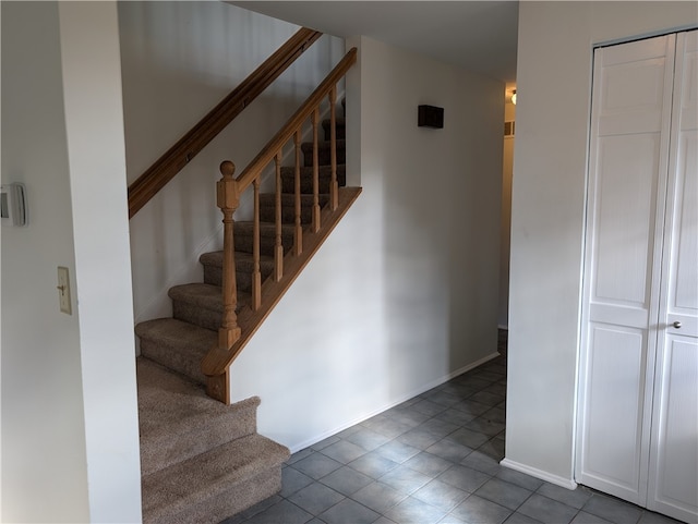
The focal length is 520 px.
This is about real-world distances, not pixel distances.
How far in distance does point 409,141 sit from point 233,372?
6.04 feet

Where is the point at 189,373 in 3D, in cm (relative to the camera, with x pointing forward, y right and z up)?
(275, -85, -59)

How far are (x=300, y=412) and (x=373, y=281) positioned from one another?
90 cm

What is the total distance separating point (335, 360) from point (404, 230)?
974mm

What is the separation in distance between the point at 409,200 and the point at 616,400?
5.58 feet

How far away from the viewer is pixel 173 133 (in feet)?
10.6

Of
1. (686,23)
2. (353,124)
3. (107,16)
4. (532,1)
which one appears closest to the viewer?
(107,16)

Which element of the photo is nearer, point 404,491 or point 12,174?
point 12,174

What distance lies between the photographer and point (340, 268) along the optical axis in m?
3.00

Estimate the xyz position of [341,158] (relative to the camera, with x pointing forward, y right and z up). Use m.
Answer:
(3.77, -0.05, 0.75)

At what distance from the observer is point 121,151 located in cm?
138

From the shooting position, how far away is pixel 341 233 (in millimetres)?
2984

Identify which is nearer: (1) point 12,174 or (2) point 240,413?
(1) point 12,174

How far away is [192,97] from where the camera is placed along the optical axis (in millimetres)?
3289

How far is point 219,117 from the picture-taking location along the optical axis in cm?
333

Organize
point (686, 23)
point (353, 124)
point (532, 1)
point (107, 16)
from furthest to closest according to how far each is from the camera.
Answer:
point (353, 124)
point (532, 1)
point (686, 23)
point (107, 16)

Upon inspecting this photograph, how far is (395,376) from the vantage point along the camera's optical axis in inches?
136

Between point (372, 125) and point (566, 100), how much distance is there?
1136mm

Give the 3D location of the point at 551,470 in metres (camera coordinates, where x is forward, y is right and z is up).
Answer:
(2.54, 0.99, -1.02)

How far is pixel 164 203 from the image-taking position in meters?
3.19

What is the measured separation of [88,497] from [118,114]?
1047mm

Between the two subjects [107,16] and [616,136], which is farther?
[616,136]

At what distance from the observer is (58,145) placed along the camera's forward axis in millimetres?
1313
